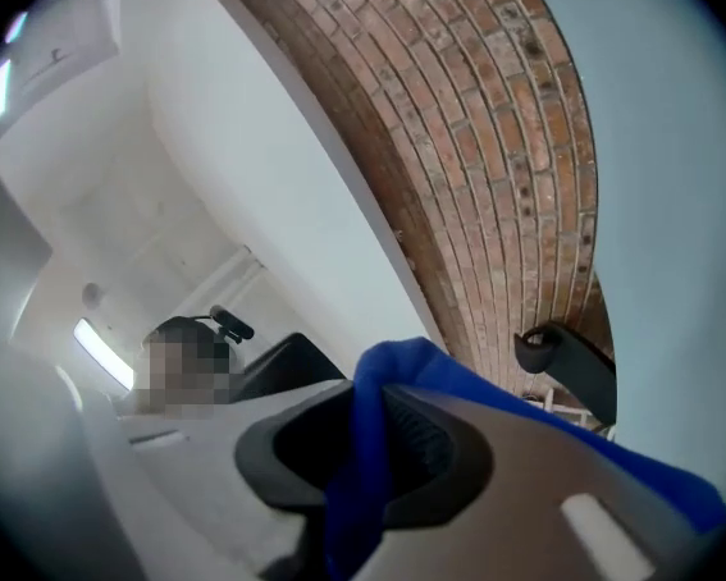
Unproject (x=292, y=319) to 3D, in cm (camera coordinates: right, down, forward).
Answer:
(-76.5, 31.3, 203.4)

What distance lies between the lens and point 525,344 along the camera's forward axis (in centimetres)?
54.9

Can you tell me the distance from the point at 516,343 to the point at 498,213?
0.509 m

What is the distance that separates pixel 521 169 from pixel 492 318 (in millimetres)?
641

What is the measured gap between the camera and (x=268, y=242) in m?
1.188

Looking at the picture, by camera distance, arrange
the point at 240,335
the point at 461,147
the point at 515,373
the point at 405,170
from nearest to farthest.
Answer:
the point at 240,335 < the point at 461,147 < the point at 405,170 < the point at 515,373

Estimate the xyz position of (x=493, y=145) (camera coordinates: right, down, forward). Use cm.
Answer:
(33.1, -37.1, 36.4)

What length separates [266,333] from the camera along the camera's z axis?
1839mm

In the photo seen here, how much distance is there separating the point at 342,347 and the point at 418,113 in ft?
6.734

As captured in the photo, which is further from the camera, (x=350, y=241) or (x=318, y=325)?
(x=318, y=325)

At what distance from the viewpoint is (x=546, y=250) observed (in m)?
0.457

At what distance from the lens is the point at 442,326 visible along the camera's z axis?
1.052 m

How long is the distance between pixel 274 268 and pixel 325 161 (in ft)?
3.703

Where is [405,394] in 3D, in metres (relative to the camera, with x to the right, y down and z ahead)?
(0.020, 0.051, 0.087)

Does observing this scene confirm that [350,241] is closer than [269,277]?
Yes

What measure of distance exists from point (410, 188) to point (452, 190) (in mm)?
142

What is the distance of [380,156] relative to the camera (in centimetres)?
56.2

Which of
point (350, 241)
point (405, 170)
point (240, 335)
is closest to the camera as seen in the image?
point (240, 335)

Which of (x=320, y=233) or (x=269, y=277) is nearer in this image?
(x=320, y=233)

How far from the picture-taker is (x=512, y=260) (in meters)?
0.553

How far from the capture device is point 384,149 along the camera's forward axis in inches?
21.05

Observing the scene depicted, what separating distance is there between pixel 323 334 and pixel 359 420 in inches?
83.70

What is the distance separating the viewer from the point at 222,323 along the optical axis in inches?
12.88
